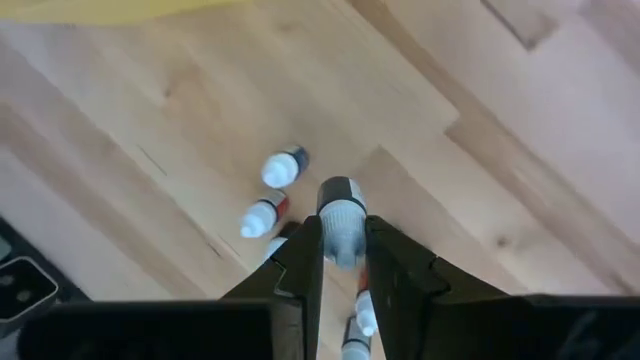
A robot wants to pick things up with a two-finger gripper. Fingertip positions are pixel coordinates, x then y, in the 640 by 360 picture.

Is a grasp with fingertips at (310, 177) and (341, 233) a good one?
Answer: No

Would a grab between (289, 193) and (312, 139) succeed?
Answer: Yes

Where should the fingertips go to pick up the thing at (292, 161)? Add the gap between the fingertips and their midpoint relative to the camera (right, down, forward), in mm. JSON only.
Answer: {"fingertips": [[257, 149], [323, 182]], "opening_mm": 44, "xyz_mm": [-16, -7, 195]}

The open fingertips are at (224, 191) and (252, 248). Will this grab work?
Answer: No

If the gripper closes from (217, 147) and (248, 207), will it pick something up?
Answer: No

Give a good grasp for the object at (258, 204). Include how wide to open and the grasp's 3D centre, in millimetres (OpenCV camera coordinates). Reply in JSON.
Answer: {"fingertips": [[254, 182], [284, 234]], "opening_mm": 38, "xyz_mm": [-30, 19, 203]}

